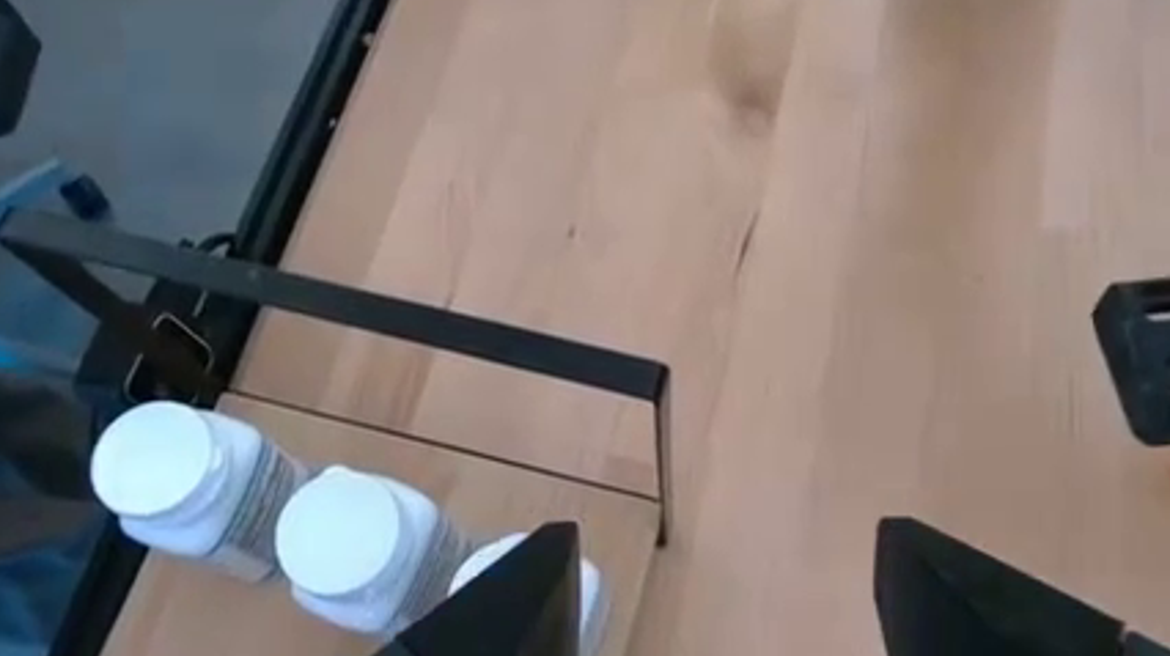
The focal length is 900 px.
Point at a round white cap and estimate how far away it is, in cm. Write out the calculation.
Position in the image: (155, 454)
Opposite edges: (100, 497), (202, 421)
Size in pixels = sqrt((202 - 100)^2 + (497 - 421)^2) = 127 px
Actual size ≈ 3.8 cm
Distance from the camera = focal length * actual size / size in pixels = 900 * 3.8 / 127 = 26.9 cm
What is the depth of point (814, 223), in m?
0.460
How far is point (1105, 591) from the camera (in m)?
0.388
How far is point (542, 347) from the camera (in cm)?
23.9
